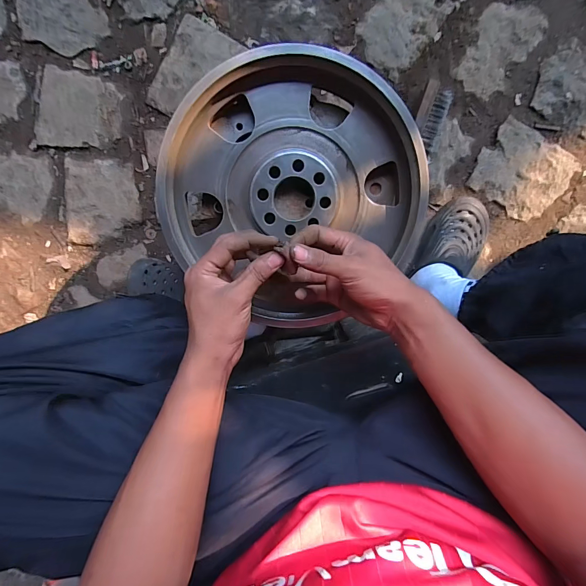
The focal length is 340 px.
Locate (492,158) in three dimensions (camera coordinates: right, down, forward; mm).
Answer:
(387, -261, 666)

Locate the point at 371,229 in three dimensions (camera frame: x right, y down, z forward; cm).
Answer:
(9.9, -8.0, 43.2)

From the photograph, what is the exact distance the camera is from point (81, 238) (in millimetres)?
677

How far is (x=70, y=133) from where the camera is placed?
25.44 inches

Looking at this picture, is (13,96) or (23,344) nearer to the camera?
(23,344)

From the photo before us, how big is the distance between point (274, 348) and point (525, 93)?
686 millimetres

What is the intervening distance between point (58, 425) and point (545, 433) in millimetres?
412

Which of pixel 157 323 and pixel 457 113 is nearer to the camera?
pixel 157 323

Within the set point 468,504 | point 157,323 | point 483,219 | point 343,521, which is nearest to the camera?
point 343,521

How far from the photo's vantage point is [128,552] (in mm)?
264

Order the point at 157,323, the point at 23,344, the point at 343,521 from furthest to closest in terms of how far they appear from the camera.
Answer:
the point at 157,323
the point at 23,344
the point at 343,521

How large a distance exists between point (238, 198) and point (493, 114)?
0.56 m

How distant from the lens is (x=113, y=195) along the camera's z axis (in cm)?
66.0

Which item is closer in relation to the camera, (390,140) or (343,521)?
(343,521)

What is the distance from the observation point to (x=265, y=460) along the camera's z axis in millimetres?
361

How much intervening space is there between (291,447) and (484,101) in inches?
28.12

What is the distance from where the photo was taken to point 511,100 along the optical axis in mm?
657

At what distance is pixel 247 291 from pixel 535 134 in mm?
681

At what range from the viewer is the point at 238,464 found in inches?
14.08

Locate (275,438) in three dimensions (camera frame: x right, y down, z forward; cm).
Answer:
(-1.9, 15.9, 37.4)

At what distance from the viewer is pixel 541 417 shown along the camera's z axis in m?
0.28

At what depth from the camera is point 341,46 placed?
654 millimetres

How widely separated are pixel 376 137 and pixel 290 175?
11.2cm
